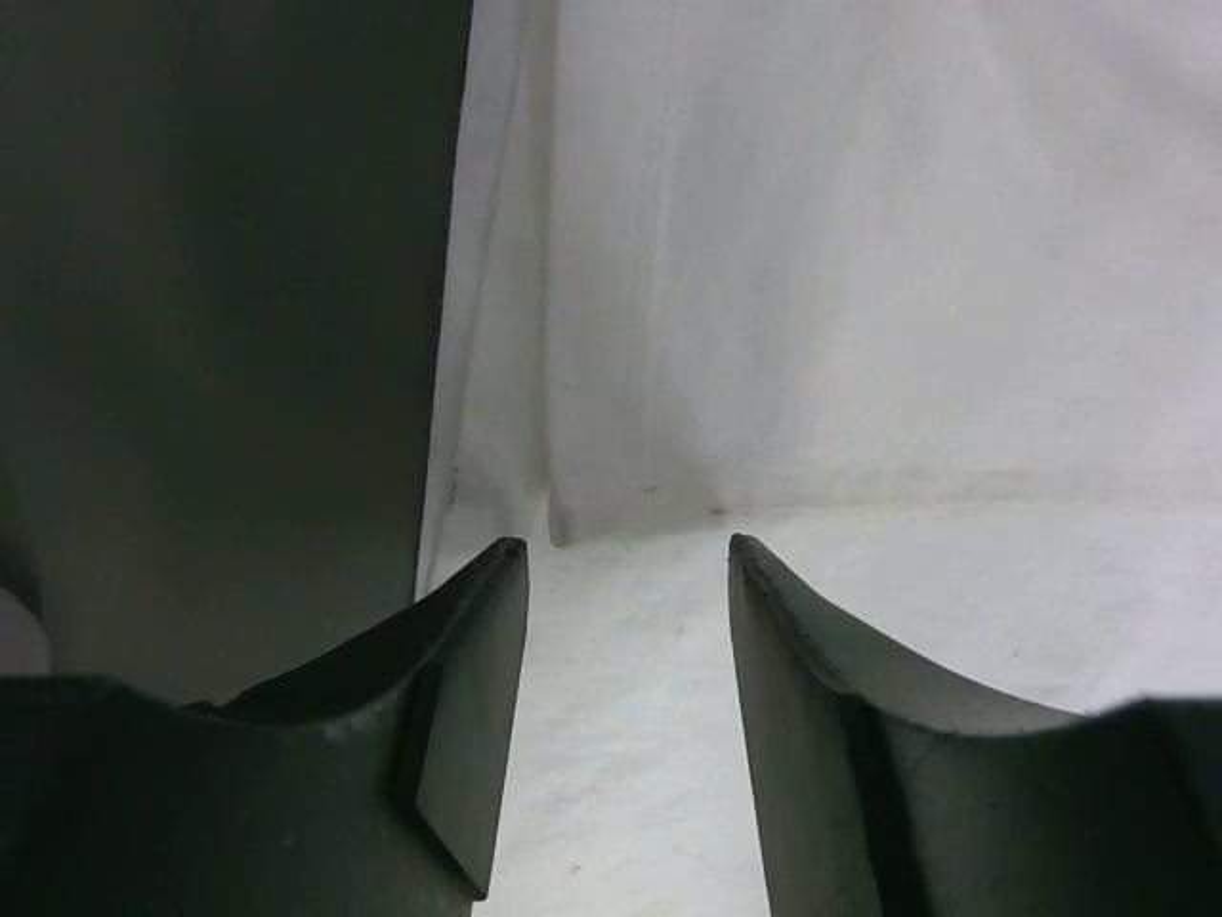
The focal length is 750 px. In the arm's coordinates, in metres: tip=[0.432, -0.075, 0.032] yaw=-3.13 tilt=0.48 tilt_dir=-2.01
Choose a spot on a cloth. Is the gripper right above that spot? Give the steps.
Cloth: pixel (860, 287)
Spot straight below the gripper: (614, 527)
Gap right in the image ≈ 0.050 m
Gap up in the image ≈ 0.048 m
Image right, in the arm's axes = (cos(yaw), sin(yaw)) = (cos(-3.13), sin(-3.13)) = (-1.000, -0.012)
Image up, in the arm's axes = (-sin(yaw), cos(yaw)) = (0.012, -1.000)
Move = gap right × image right + gap up × image up = 0.050 × (-1.000, -0.012) + 0.048 × (0.012, -1.000) = (-0.049, -0.049) m
New position = tip + move = (0.432, -0.075) + (-0.049, -0.049) = (0.383, -0.124) m
Length of the move = √((-0.049)² + (-0.049)²) = 0.069 m
Lined up (within 0.02 m)? 0.069 ≥ 0.02, so no
